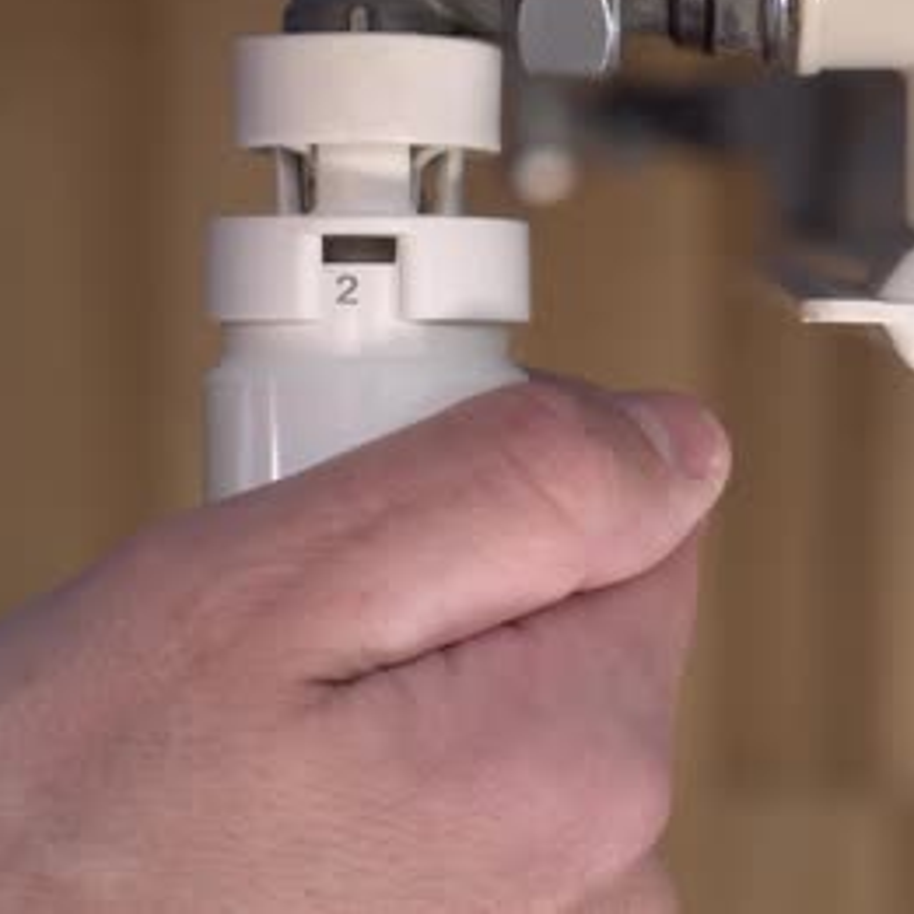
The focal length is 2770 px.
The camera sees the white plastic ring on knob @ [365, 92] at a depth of 39.0cm.
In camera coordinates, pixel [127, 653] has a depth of 37.6cm.
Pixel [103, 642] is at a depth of 37.7cm.
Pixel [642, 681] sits 41.1cm from the camera.
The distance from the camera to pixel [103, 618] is 37.8cm.
